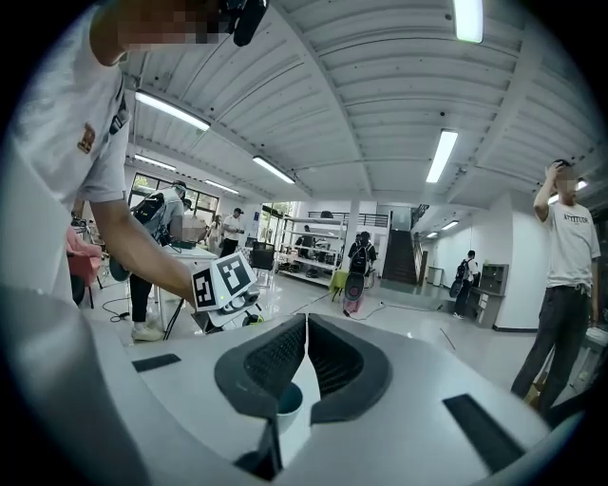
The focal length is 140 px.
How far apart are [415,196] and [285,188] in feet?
12.305

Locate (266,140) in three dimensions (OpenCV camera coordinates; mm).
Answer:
(-743, -1928, 2321)

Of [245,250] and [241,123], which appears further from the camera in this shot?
[245,250]

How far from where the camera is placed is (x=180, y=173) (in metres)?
3.614

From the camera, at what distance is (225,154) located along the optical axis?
9.079ft

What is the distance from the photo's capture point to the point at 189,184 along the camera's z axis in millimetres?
3953

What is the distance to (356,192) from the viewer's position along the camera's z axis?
3.862 m

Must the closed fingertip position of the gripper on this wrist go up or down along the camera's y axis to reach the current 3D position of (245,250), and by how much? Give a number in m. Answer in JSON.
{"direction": "down", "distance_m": 0.130}

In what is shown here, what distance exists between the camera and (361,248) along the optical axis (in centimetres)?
235.6

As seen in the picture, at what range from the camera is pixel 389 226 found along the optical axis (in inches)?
182.16

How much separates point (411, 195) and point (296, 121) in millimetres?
3247

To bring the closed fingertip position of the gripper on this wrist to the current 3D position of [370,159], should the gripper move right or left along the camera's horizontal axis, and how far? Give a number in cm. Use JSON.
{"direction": "right", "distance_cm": 122.1}

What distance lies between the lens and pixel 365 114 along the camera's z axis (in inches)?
57.73

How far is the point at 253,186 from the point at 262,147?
2.041 metres

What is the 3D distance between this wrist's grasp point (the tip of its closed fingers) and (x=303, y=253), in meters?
4.288

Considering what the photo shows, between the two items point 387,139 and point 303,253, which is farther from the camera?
point 303,253

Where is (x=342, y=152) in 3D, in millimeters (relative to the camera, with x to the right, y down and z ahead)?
(689, -1699, 2409)

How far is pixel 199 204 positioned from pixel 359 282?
549.0 centimetres

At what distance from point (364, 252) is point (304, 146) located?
2230mm

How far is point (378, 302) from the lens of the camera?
9.663 ft

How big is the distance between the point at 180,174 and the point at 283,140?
4.106 metres

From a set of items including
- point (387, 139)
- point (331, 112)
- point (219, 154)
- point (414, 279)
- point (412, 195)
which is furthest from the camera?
point (414, 279)

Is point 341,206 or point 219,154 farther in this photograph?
point 341,206

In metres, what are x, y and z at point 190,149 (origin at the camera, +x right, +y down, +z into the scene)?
(-2.746, -2.210, 2.508)

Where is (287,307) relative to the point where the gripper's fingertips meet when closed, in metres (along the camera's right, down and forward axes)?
(-0.322, 1.100, 2.300)

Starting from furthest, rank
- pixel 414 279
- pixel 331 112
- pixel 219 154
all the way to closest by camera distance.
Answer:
1. pixel 414 279
2. pixel 219 154
3. pixel 331 112

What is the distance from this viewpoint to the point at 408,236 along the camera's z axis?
4560 mm
